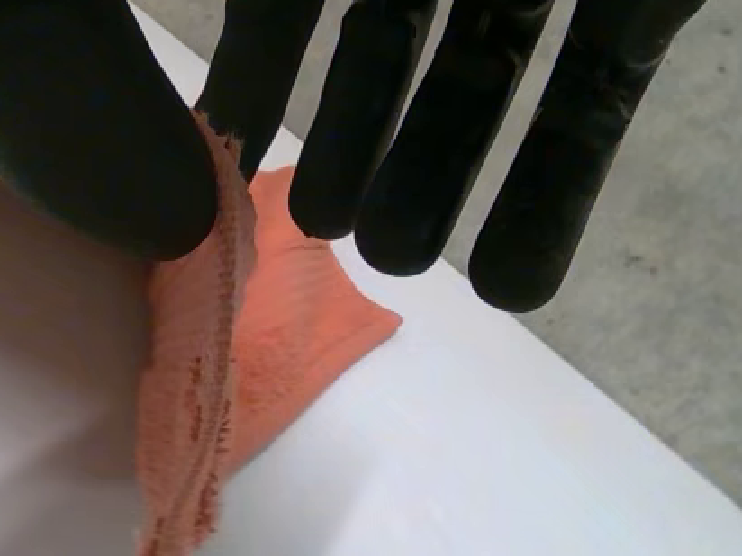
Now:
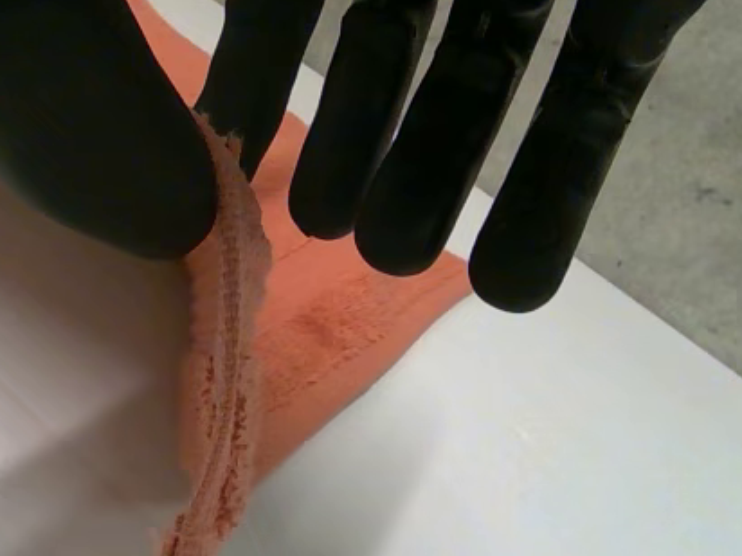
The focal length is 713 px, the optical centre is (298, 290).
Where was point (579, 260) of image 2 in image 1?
hidden
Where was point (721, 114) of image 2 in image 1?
[651, 186]
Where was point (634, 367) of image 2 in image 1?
[554, 433]
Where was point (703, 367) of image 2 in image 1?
[622, 431]
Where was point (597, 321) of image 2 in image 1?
[521, 383]
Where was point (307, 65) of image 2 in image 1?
hidden
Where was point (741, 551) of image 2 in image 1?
out of view
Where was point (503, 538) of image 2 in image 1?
out of view
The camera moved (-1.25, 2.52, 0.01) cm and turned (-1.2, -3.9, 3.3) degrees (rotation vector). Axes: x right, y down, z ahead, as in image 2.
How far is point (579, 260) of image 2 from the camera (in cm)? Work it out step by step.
In image 1: hidden, so can't triangulate
Depth ≈ 64.7 cm
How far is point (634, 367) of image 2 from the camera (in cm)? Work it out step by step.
In image 1: (554, 433)
Lens distortion: small
Without the rotation = (554, 433) rotated by (1.2, 3.9, -3.3) degrees = (617, 405)
Disparity in y = 405 - 367 = 38 px
Pixels from centre = 405 - 290 = 115 px
Depth = (focal length · move down - pixels from centre · move ahead) / disparity = (713 · 2.52 - 115 · 0.01) / 38 = (1796.76 - 1.15) / 38 = 1795.61 / 38 = 47.3 cm
